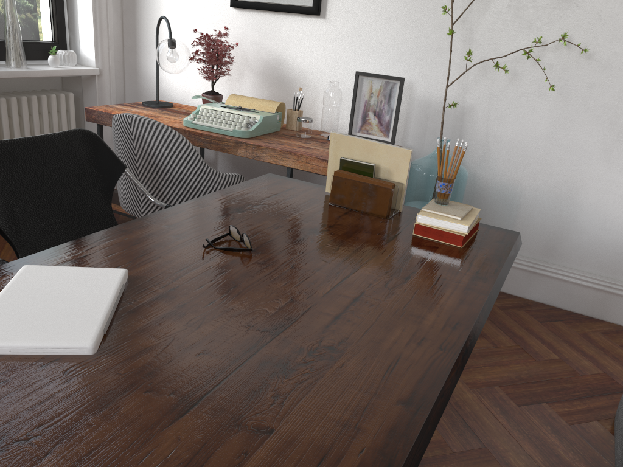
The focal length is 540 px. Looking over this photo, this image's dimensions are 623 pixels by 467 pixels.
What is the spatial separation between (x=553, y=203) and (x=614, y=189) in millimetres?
293

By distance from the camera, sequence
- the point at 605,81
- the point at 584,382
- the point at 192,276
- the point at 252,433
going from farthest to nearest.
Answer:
the point at 605,81, the point at 584,382, the point at 192,276, the point at 252,433

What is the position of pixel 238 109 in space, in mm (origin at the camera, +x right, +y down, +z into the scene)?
(-424, -795, 3149)

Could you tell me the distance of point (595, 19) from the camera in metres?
2.58

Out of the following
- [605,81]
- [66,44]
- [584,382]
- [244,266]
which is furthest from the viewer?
[66,44]

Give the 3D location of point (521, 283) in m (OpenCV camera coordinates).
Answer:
(1.21, 0.22, 3.10)

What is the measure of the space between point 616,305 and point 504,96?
127 centimetres

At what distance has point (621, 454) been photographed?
72.4 inches

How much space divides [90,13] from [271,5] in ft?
4.35

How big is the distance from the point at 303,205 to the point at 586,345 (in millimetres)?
1722

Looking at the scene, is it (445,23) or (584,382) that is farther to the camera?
(445,23)

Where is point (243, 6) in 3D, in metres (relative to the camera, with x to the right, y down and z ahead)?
(-0.43, -1.50, 3.39)

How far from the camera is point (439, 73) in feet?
9.80

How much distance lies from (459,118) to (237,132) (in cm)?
123

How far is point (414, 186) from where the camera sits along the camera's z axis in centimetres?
281

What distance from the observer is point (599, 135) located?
2.72m

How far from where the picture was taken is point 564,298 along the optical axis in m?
3.02

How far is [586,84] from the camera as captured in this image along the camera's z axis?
8.79 feet

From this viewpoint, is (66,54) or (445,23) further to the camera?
(66,54)

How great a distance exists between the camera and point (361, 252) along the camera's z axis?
1.53 m

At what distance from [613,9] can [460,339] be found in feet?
7.27

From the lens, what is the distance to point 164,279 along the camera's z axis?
1256 mm

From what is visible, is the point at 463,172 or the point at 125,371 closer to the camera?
the point at 125,371
